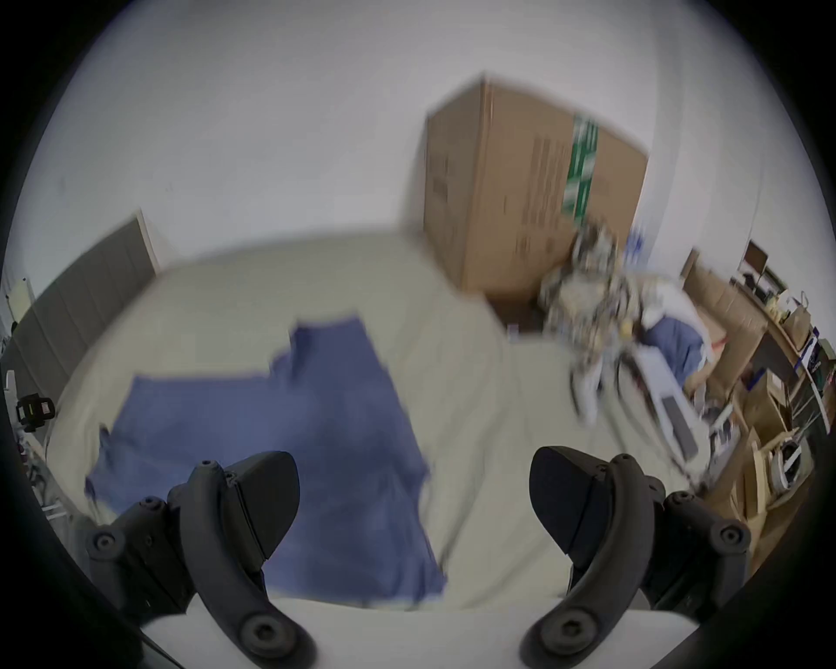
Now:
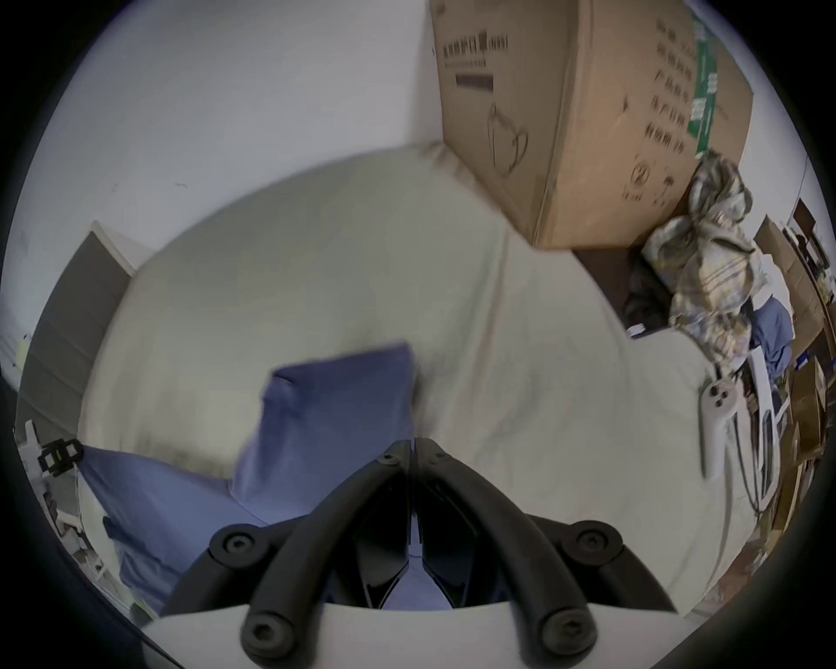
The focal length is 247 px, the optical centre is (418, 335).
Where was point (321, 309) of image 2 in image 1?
[334, 306]
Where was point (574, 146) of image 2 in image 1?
[476, 232]
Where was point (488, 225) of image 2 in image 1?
[434, 278]
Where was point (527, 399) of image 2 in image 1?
[435, 348]
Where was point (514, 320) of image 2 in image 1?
[435, 319]
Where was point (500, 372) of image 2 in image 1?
[423, 337]
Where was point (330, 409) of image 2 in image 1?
[335, 344]
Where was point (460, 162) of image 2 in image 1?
[429, 242]
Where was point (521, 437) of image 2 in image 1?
[429, 362]
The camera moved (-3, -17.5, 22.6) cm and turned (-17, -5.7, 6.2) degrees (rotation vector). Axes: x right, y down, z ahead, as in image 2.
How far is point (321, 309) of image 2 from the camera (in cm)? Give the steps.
Match in image 1: (334, 306)
Lens distortion: small
Without the rotation = (334, 306) rotated by (17, 5.7, -6.2) degrees = (349, 238)
Disparity in y = 238 - 309 = -71 px
Pixels from centre = 238 - 335 = -97 px
Depth = (focal length * move down - pixels from centre * move ahead) / disparity = (247 * (-17.5) - (-97) * 22.6) / (-71) = (-4322.5 - (-2192.2)) / (-71) = -2130.3 / (-71) = 30.0 cm
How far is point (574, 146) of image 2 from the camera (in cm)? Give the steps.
Match in image 1: (476, 232)
Lens distortion: too large to triangulate
Estimated depth ≈ 18.3 cm
